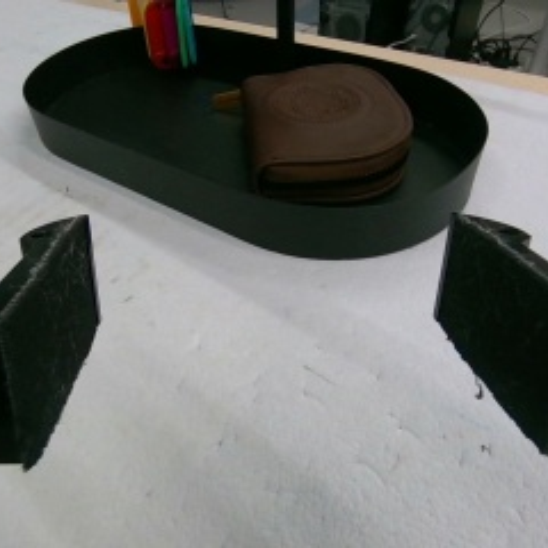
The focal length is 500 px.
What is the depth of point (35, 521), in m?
0.153
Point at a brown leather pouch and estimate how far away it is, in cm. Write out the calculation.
Pixel: (327, 113)
Opposite edges: (250, 143), (411, 124)
Apparent span = sqrt((411 - 250)**2 + (143 - 124)**2) = 162 px
True span ~ 8.0 cm
Distance = focal length * true span / apparent span = 500 * 8.0 / 162 = 24.7 cm
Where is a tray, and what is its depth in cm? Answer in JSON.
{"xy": [129, 122], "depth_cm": 33.2}
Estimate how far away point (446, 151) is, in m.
0.272
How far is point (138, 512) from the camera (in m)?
0.152
